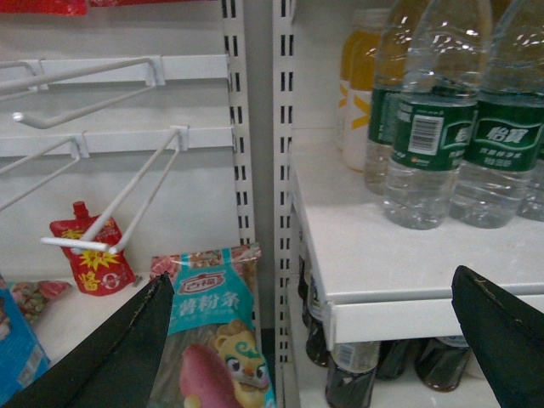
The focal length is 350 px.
distance camera the teal snack bag seen at (217, 332)
(in mm) Answer: About 461 mm from the camera.
distance camera pixel (215, 227)
(in mm) Answer: About 626 mm from the camera.
distance camera the red pouch seen at (89, 259)
(in mm) Answer: About 561 mm from the camera.
distance camera pixel (480, 231)
(in mm) Answer: About 324 mm from the camera.
